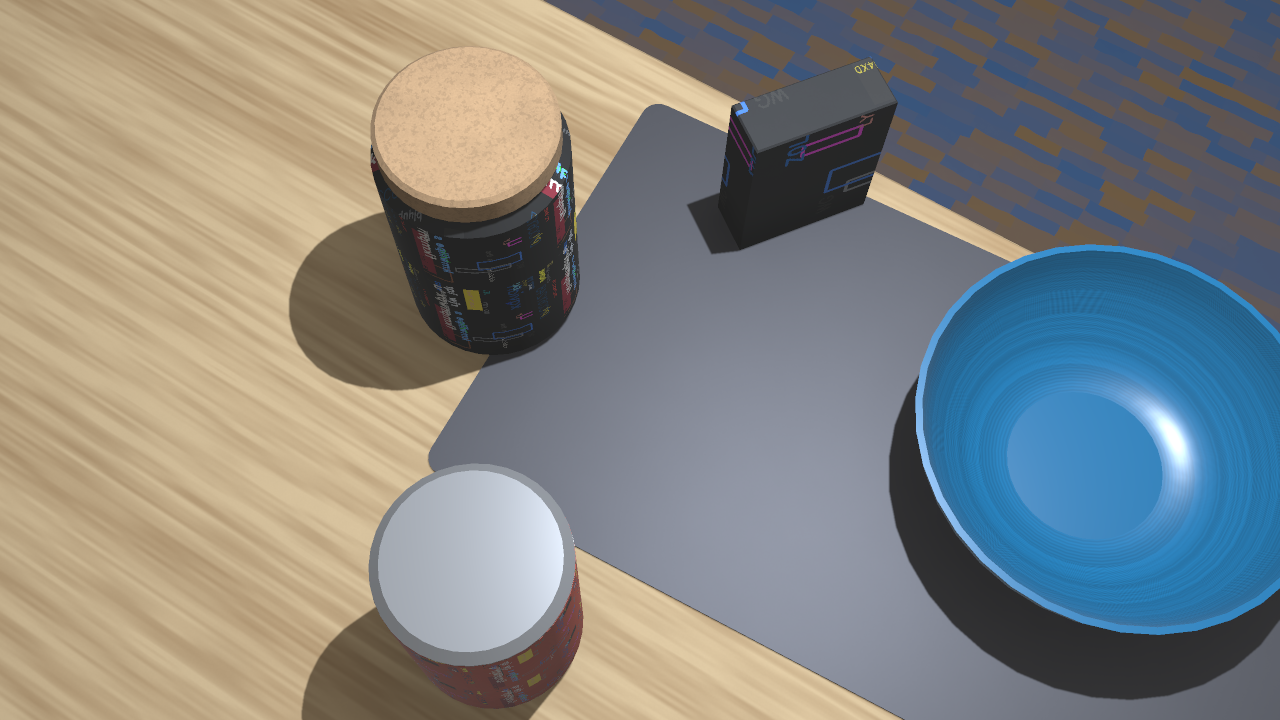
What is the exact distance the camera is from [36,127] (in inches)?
26.01

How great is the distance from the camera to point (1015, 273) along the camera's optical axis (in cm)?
58.1

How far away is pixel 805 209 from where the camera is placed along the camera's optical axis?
0.625 m

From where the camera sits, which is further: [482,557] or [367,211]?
[367,211]

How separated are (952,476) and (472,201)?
0.243 m

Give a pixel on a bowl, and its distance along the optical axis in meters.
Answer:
[1109, 438], 0.597 meters

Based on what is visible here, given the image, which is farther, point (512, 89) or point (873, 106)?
point (873, 106)

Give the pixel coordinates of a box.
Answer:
(804, 151)

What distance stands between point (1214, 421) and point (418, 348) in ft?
1.201

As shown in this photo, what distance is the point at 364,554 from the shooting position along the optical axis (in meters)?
0.577

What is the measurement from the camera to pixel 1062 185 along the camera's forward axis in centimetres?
163.2

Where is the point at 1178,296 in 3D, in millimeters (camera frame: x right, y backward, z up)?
(242, -588, 29)

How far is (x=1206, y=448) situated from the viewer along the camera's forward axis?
0.589 meters

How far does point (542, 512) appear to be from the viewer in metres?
0.471

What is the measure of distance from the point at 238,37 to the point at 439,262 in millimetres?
241

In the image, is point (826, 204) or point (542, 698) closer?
point (542, 698)

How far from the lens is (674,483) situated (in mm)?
590

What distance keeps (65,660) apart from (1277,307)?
1.443 m

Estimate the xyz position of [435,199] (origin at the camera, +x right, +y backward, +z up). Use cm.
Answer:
(-7.6, -48.7, 6.0)
